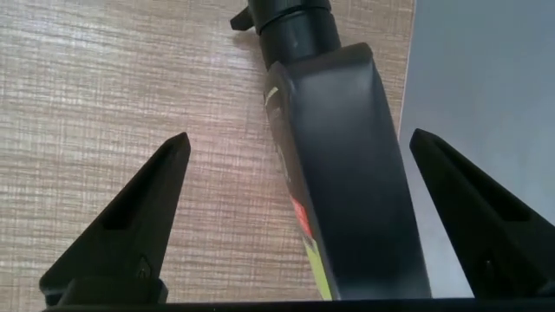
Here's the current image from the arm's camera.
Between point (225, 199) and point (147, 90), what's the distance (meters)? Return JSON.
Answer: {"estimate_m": 0.068}
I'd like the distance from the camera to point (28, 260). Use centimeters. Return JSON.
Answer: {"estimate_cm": 14.3}
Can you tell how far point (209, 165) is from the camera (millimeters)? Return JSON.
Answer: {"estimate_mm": 148}
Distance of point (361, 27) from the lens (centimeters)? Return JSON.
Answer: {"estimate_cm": 15.1}
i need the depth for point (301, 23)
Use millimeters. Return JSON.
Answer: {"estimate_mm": 90}
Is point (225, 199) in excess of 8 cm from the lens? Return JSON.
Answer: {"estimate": true}
